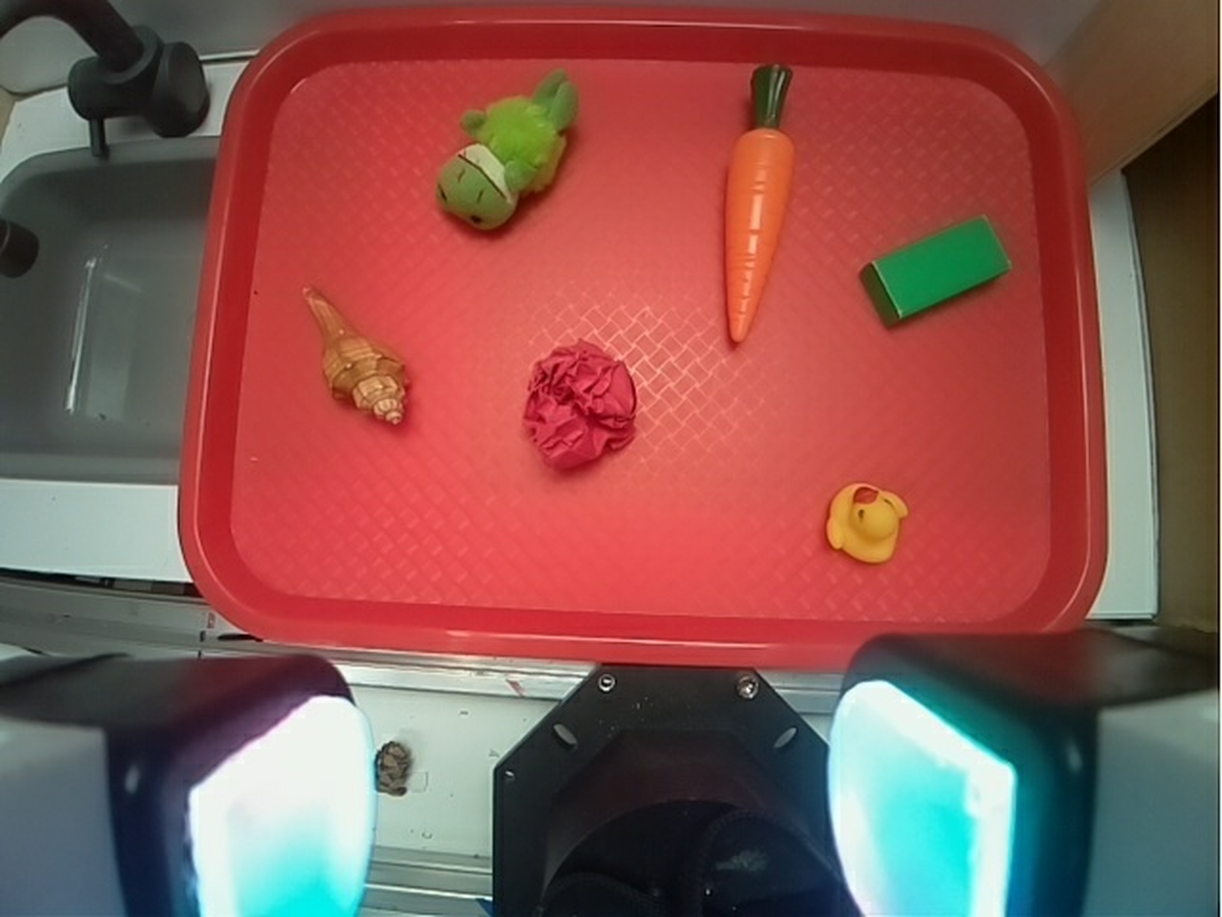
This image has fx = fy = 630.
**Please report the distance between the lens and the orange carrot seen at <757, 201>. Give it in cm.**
26.5 cm.

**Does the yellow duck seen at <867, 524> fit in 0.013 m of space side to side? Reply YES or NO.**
NO.

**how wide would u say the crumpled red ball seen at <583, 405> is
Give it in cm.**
4.5 cm.

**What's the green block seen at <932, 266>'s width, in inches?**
1.1 in.

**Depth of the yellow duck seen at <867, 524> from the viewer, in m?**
0.252 m.

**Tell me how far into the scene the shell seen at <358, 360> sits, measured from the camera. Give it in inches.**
10.4 in.

